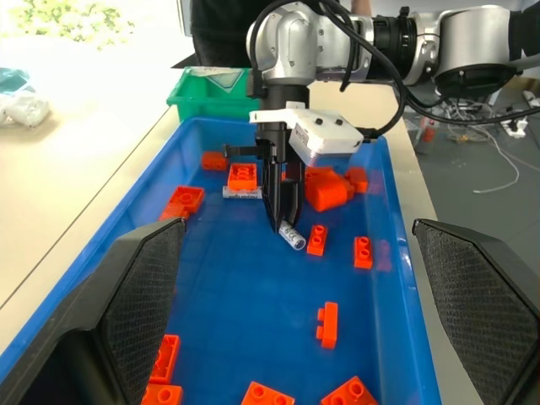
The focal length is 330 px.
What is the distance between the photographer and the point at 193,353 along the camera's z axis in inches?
9.31

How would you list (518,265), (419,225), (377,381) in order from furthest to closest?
(377,381) > (419,225) > (518,265)

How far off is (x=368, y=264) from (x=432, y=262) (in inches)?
8.19

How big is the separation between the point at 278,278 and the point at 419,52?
0.24 metres

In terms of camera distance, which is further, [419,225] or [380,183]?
[380,183]

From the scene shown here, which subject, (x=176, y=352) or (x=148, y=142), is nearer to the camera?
(x=176, y=352)

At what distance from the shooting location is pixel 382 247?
0.910 ft

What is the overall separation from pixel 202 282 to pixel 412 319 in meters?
0.17

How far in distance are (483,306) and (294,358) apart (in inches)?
7.48

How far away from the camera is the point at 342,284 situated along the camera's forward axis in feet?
0.93

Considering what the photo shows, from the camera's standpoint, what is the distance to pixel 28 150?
45.1 centimetres

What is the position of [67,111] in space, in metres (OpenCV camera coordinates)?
(-0.330, -0.154, 0.538)

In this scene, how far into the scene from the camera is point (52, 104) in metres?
0.56

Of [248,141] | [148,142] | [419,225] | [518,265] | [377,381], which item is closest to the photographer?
[518,265]

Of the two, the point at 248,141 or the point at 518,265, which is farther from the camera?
the point at 248,141

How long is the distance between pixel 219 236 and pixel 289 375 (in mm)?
143

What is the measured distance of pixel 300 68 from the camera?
27.7 cm

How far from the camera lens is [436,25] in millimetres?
303

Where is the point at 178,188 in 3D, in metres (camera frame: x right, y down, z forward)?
(-0.097, -0.018, 0.357)

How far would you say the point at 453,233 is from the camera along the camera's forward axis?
0.270ft

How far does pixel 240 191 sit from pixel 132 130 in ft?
0.80

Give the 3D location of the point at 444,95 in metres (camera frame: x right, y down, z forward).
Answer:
(0.177, -0.112, 0.334)

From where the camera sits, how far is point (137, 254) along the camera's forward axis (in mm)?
71
